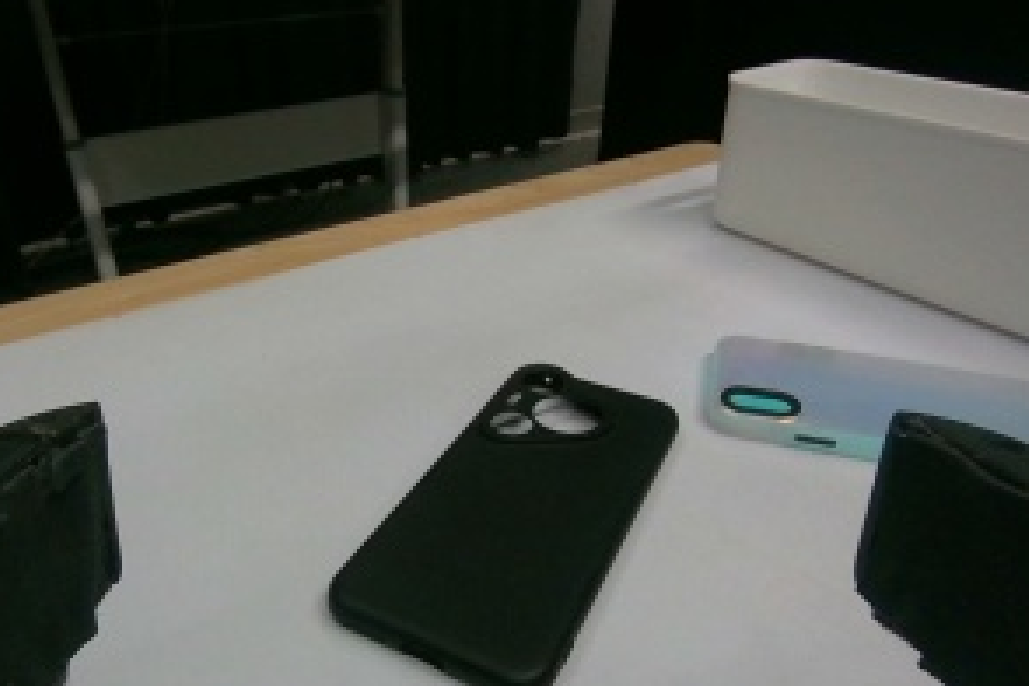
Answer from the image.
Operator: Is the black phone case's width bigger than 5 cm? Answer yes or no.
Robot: yes
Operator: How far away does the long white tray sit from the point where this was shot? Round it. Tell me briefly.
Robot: About 38 cm.
